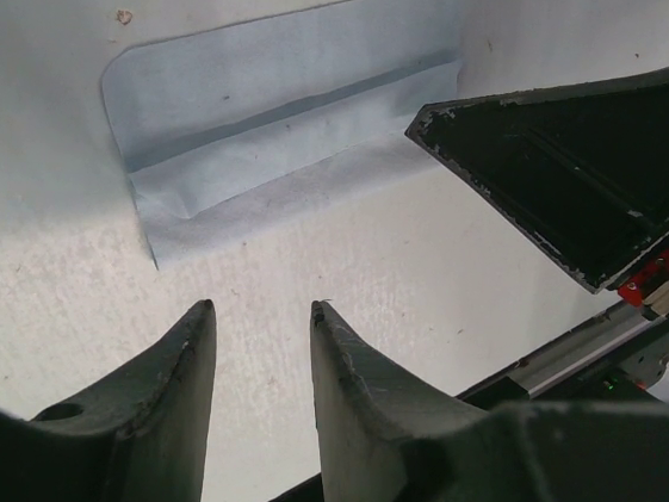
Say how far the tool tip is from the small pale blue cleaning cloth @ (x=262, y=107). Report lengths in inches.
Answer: 2.8 in.
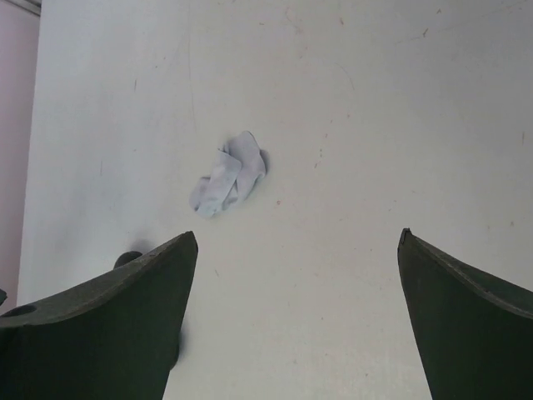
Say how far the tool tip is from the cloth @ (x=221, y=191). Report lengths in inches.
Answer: 10.7 in.
